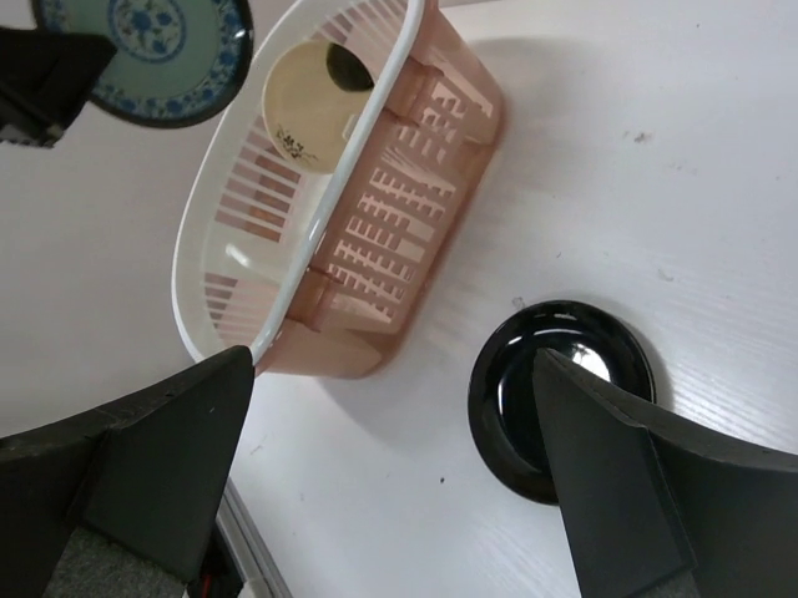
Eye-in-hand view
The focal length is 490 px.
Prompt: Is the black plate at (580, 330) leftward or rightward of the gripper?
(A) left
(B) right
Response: B

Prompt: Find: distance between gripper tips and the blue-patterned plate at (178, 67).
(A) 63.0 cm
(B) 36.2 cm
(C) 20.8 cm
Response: B

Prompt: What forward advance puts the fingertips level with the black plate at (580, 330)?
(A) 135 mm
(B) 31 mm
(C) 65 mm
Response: A

